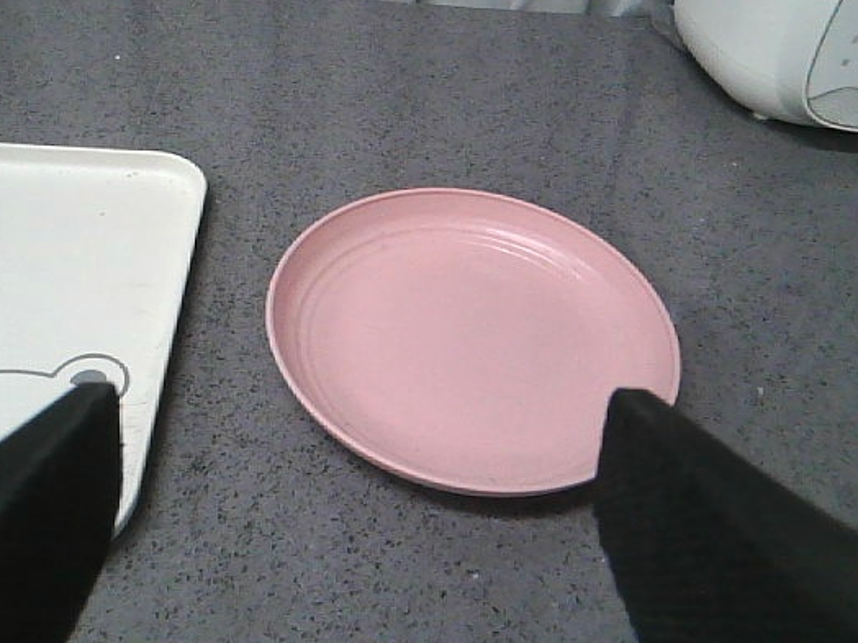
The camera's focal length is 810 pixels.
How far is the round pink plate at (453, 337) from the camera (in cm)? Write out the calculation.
Actual size ~ 19.2 cm
Edges: (269, 291), (675, 393)
Size in pixels = sqrt((675 - 269)**2 + (393 - 291)**2) = 419 px
Distance = focal length * actual size / size in pixels = 810 * 19.2 / 419 = 37.1 cm
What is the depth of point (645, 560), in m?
0.103
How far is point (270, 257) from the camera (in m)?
0.453
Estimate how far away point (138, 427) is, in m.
0.356
